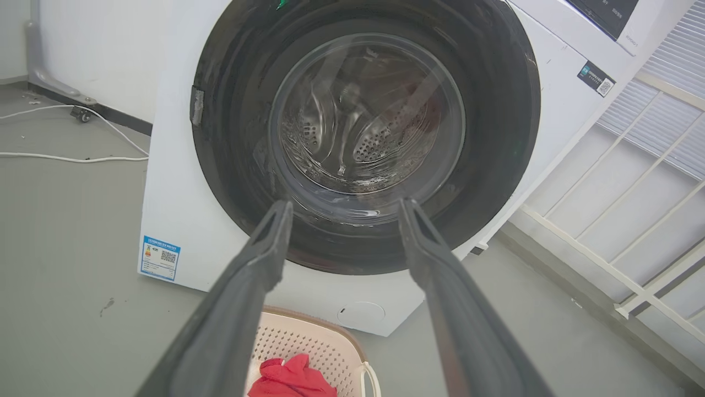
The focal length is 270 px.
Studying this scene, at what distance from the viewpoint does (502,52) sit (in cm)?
33.2

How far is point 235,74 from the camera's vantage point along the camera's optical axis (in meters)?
0.348

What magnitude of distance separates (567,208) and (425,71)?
1.795 m

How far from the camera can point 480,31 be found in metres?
0.323

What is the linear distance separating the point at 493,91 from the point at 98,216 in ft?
2.972

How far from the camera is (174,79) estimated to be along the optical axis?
36.5 centimetres

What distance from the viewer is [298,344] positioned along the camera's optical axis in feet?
1.780

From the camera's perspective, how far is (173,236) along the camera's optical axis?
20.05 inches

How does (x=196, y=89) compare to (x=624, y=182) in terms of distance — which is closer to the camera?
(x=196, y=89)

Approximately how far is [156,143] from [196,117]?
0.111 meters

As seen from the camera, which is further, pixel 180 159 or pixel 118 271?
pixel 118 271

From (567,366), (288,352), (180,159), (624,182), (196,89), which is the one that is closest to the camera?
(196,89)

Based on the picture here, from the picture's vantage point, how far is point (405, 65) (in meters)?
0.384

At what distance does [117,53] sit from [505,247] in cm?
206.5

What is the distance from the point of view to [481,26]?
0.319m

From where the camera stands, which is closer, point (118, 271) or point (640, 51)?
point (640, 51)

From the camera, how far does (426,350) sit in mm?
766

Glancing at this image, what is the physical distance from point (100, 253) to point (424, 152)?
2.408ft

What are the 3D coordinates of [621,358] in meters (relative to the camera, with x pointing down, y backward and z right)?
(0.773, -1.170, 1.264)

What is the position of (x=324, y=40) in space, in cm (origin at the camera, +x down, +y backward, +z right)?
(-20.5, -36.0, -3.6)

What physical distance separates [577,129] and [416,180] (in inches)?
10.66

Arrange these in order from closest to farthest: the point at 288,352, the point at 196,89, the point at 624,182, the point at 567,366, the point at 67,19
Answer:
the point at 196,89, the point at 288,352, the point at 67,19, the point at 567,366, the point at 624,182

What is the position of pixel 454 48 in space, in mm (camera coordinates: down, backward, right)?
(-188, -346, 134)
